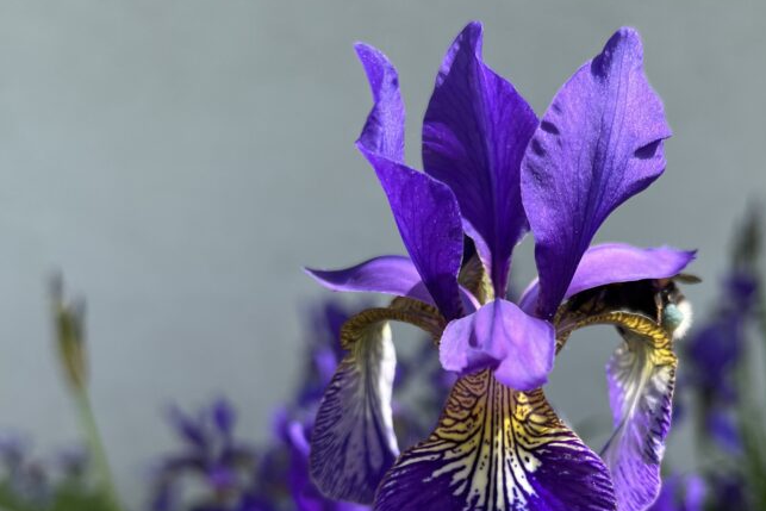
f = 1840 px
Q: What depth does the camera see the spot at <374, 386> at?
A: 32.1 cm.
Q: What depth does the camera see the purple petal @ <590, 159> at?
A: 29.0 cm.
Q: What depth does the camera see the spot at <335, 455> at?
A: 31.7 cm.
Q: What depth does the camera see the spot at <479, 282> at?
A: 31.2 cm.
Q: What depth does the camera see the spot at <409, 502> at?
A: 28.2 cm.
